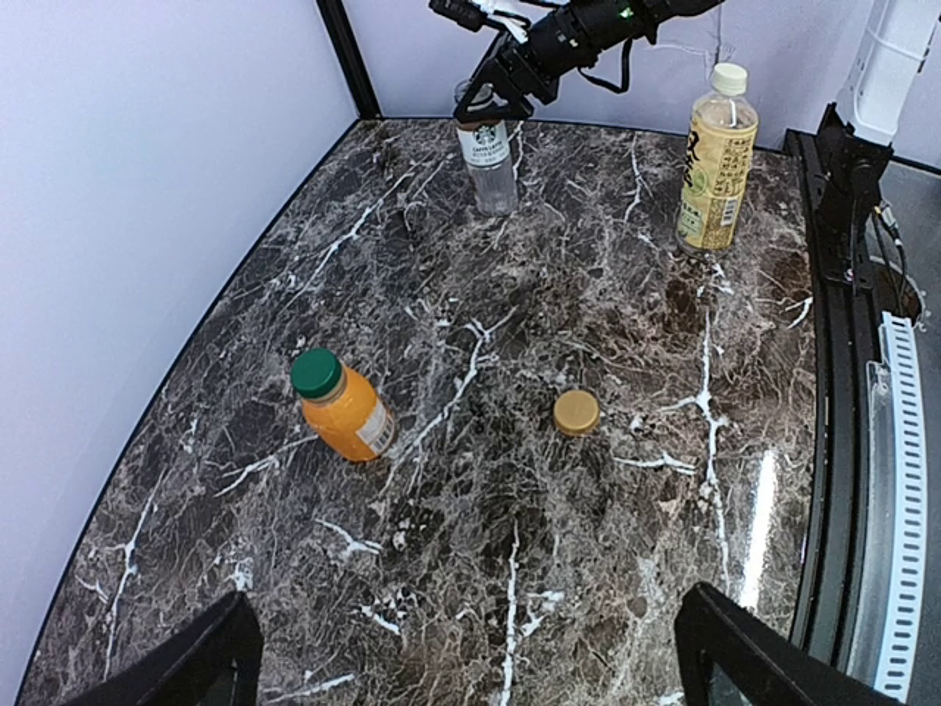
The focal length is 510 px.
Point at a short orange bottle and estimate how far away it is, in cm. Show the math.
Location: (341, 408)
Opposite edges: (314, 430), (365, 379)
Apparent size = sqrt((365 - 314)^2 + (430 - 379)^2) = 72 px
Actual size ≈ 5.9 cm
Depth = focal length * actual size / apparent size = 510 * 5.9 / 72 = 41.8 cm
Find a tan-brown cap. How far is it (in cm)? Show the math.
Location: (574, 414)
Opposite edges: (553, 413), (599, 413)
Apparent size = 599 - 553 = 46 px
Actual size ≈ 3.9 cm
Depth = focal length * actual size / apparent size = 510 * 3.9 / 46 = 43.2 cm
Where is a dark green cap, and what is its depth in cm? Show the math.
Location: (316, 372)
Opposite edges: (294, 390), (336, 357)
Apparent size = sqrt((336 - 294)^2 + (390 - 357)^2) = 53 px
Actual size ≈ 4.0 cm
Depth = focal length * actual size / apparent size = 510 * 4.0 / 53 = 38.5 cm
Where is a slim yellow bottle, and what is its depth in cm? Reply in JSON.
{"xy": [716, 156], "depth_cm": 38.6}
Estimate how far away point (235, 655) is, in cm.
8.1
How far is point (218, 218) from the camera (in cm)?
62.4
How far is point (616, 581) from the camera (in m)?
0.347
